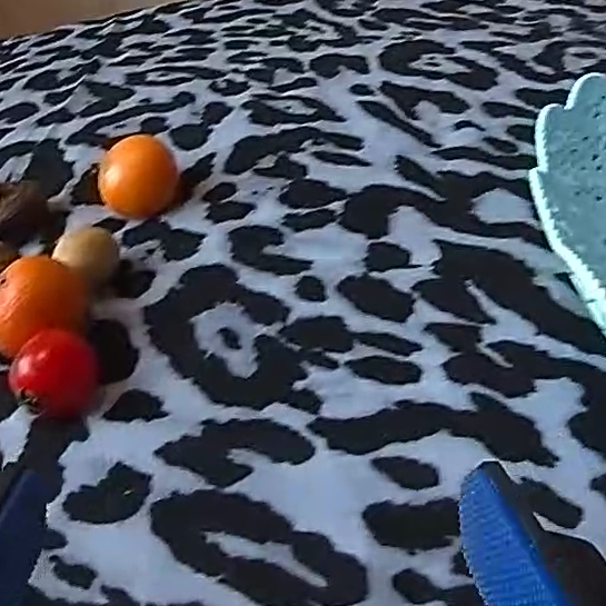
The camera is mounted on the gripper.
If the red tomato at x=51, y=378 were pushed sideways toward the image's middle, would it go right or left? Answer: right
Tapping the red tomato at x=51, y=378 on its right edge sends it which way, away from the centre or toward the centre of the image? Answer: away from the centre
